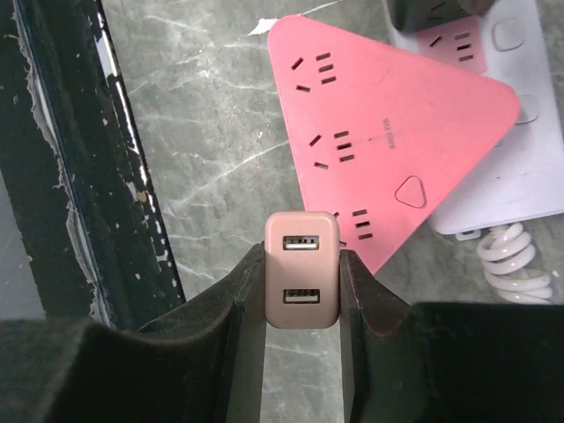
The picture puts pixel (x=250, y=388) at a depth of 9.6 centimeters.
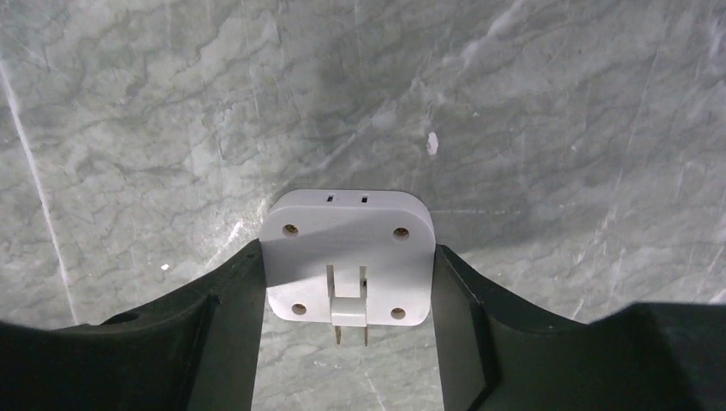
The picture puts pixel (x=446, y=20) at a depth of 11.6 centimeters.
